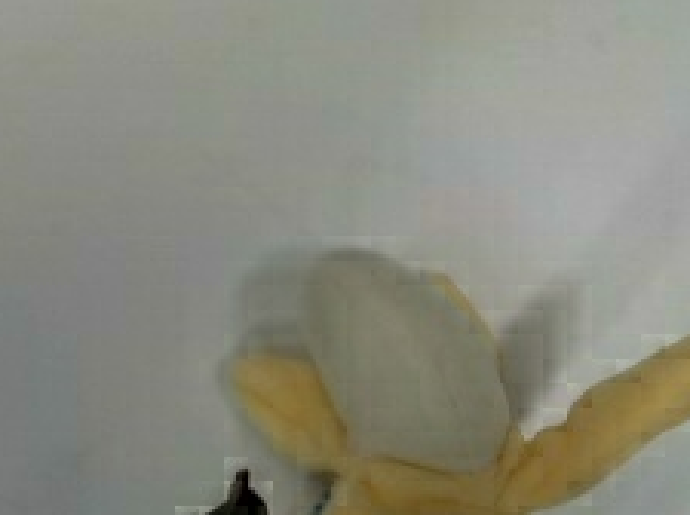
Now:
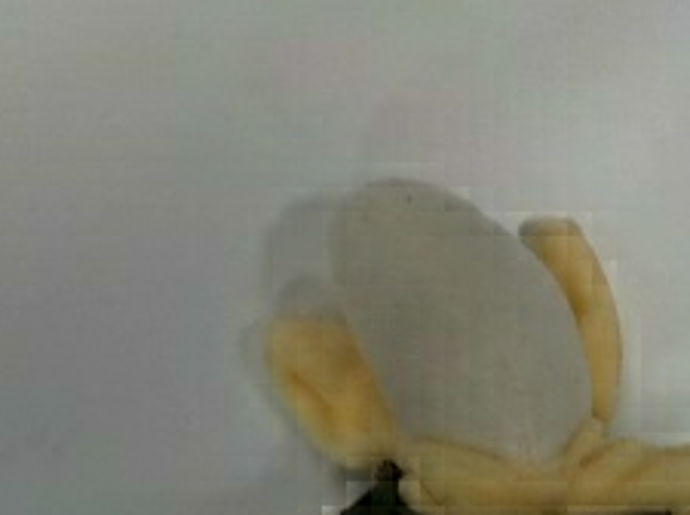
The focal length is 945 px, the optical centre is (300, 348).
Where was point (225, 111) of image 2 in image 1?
[275, 129]
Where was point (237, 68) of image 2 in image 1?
[283, 95]
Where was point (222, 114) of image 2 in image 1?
[273, 131]
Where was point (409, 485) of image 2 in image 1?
moved
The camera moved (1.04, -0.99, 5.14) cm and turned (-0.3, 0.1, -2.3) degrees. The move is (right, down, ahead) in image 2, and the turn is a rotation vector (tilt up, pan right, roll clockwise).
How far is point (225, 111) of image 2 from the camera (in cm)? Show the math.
Match in image 1: (275, 129)
Lens distortion: small
Corrected for the turn = (275, 129) rotated by (0.3, -0.1, 2.3) degrees = (282, 123)
Parallax in x = 282 − 225 = 57 px
Pixels from centre = 282 − 300 = -18 px
Depth = (focal length × move right − pixels from centre × move ahead) ÷ parallax = (945 × 1.04 − (-18) × 5.14) ÷ 57 = (982.8 − (-92.52)) ÷ 57 = 1075.32 ÷ 57 = 18.9 cm
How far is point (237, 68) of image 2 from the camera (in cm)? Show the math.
Match in image 1: (283, 95)
Lens distortion: small
Corrected for the turn = (283, 95) rotated by (0.3, -0.1, 2.3) degrees = (292, 89)
Parallax in x = 292 − 237 = 55 px
Pixels from centre = 292 − 300 = -8 px
Depth = (focal length × move right − pixels from centre × move ahead) ÷ parallax = (945 × 1.04 − (-8) × 5.14) ÷ 55 = (982.8 − (-41.12)) ÷ 55 = 1023.92 ÷ 55 = 18.6 cm
